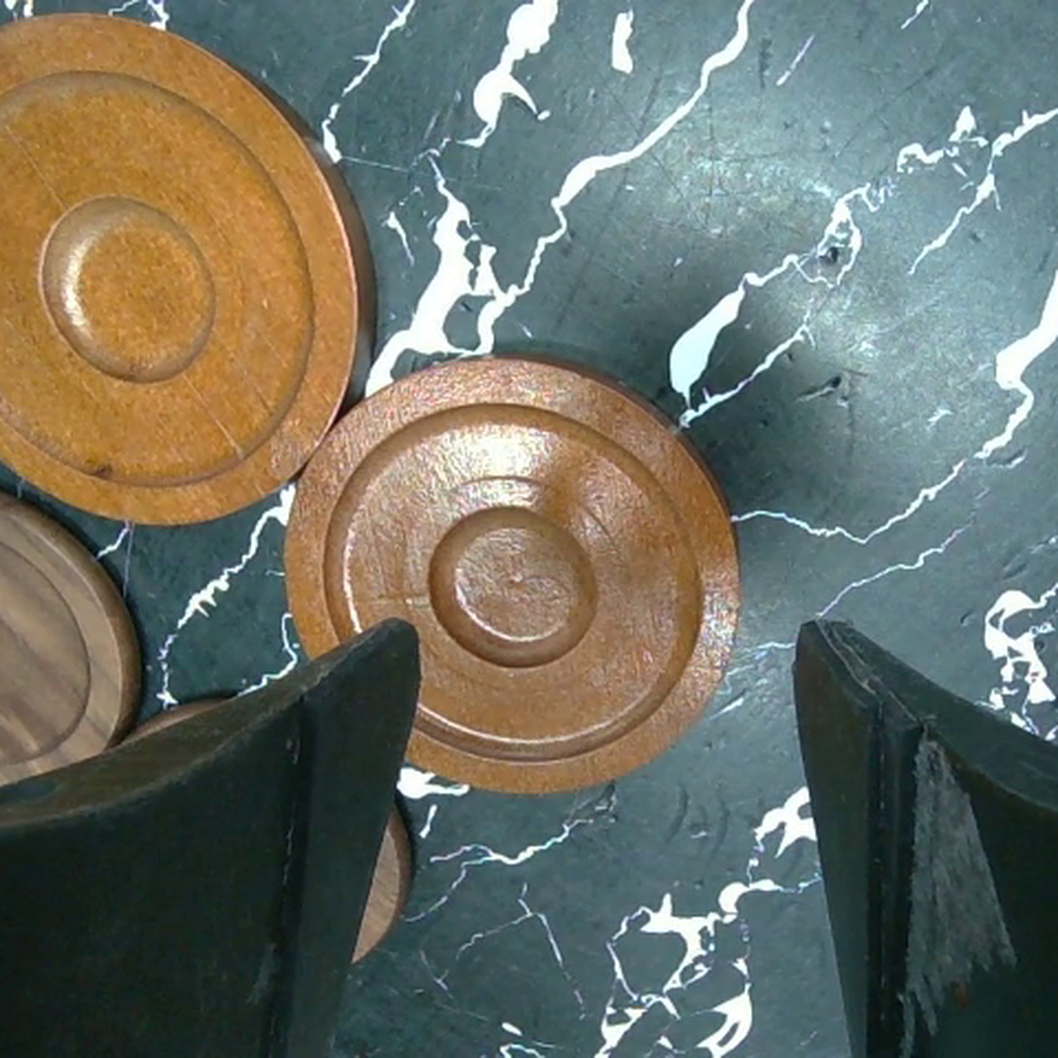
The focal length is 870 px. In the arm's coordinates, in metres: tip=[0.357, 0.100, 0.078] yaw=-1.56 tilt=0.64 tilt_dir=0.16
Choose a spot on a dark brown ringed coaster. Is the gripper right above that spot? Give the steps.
Dark brown ringed coaster: pixel (40, 644)
Spot straight below the gripper: (635, 553)
Offset right in the image: about -0.156 m
Offset up in the image: about -0.032 m
Image right, in the arm's axes = (cos(yaw), sin(yaw)) = (cos(-1.56), sin(-1.56)) = (0.011, -1.000)
Image up, in the arm's axes = (-sin(yaw), cos(yaw)) = (1.000, 0.011)
Move = offset right * image right + offset up * image up = -0.156 * (0.011, -1.000) + (-0.032) * (1.000, 0.011) = (-0.034, 0.156) m
Goal = tip + move = (0.357, 0.100) + (-0.034, 0.156) = (0.323, 0.256) m
Length of the move = sqrt((-0.034)^2 + 0.156^2) = 0.160 m
Lined up (within 0.02 m)? 0.160 >= 0.02, so no
